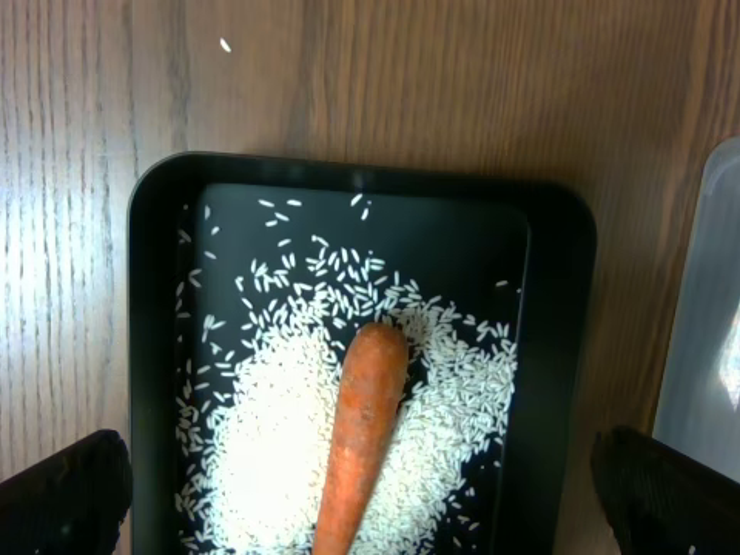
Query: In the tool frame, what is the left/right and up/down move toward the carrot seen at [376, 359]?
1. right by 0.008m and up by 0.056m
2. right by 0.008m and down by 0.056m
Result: 2. right by 0.008m and down by 0.056m
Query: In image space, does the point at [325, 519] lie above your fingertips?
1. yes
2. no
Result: 2. no
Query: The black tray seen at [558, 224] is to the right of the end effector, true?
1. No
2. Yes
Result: 2. Yes
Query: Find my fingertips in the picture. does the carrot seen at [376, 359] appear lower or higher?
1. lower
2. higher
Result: 2. higher
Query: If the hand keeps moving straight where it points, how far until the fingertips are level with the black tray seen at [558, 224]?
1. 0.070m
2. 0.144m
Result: 2. 0.144m
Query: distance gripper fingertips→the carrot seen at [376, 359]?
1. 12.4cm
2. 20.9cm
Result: 1. 12.4cm
